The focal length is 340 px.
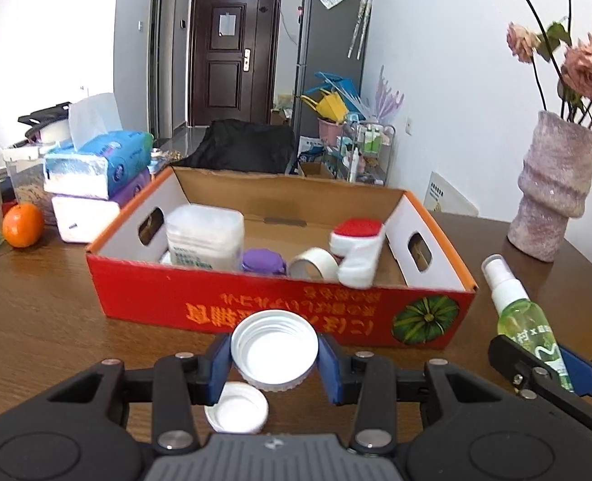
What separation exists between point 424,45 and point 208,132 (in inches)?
48.31

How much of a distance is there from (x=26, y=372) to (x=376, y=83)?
256.1cm

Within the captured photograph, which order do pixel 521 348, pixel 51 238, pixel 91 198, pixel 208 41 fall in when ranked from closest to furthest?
pixel 521 348 < pixel 91 198 < pixel 51 238 < pixel 208 41

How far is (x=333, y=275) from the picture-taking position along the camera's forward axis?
1.015ft

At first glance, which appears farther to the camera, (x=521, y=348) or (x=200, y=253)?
(x=200, y=253)

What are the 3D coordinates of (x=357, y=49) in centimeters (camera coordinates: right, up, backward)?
(54.5, 163.7, -254.4)

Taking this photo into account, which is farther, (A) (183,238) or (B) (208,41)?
(B) (208,41)

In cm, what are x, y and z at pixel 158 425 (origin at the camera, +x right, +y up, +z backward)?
(-2.8, -3.9, -5.9)

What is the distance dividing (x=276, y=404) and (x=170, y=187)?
0.306 m

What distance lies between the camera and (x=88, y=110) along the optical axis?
13.33 inches

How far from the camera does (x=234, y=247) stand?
283 millimetres

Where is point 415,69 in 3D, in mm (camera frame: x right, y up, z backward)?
(662, 936, -1608)

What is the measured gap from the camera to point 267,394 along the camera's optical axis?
232mm

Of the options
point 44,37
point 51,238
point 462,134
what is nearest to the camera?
point 51,238

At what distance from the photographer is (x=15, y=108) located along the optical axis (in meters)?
2.040

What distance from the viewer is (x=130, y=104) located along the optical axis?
8.363 ft

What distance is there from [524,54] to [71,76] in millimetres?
2848

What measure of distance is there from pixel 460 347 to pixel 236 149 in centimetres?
152.0

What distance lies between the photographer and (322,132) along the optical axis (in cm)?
268.2

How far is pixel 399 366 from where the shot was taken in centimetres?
26.6

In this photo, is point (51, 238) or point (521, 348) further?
point (51, 238)

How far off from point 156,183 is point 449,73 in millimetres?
1397

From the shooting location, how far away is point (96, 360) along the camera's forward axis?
230 mm
